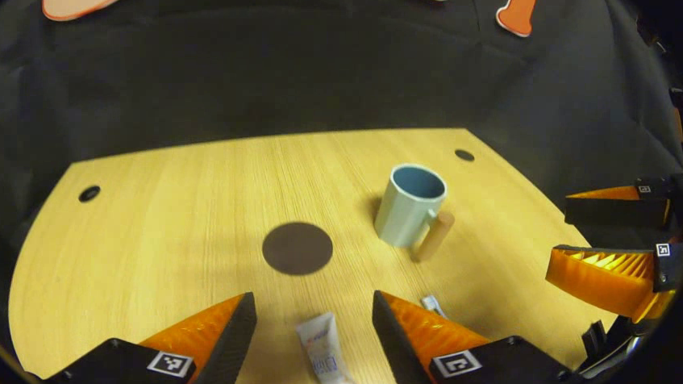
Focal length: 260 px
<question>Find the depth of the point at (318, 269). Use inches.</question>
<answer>11.7 in</answer>
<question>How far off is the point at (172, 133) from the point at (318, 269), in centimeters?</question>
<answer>41.8 cm</answer>
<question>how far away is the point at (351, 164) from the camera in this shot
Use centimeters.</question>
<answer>49.4 cm</answer>
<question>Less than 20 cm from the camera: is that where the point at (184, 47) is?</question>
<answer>no</answer>
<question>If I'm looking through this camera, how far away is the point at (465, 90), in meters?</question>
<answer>0.559 m</answer>
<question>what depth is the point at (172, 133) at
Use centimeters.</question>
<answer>43.1 cm</answer>
